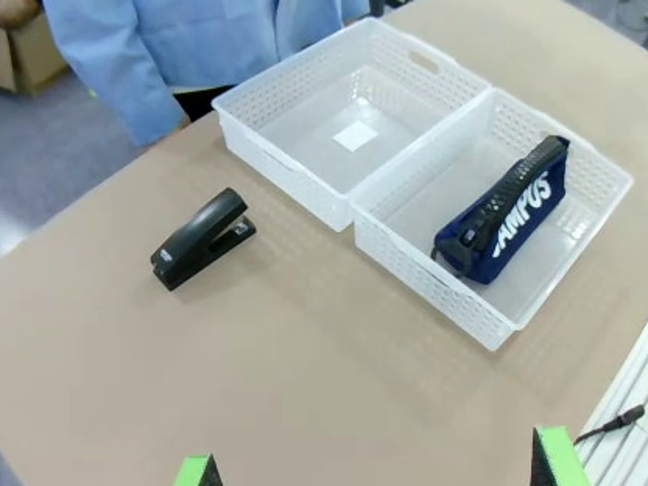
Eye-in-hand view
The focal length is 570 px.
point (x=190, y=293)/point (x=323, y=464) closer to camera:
point (x=323, y=464)
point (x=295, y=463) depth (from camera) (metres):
0.480
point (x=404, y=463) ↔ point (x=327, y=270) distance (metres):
0.220
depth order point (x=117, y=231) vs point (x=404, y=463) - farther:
point (x=117, y=231)
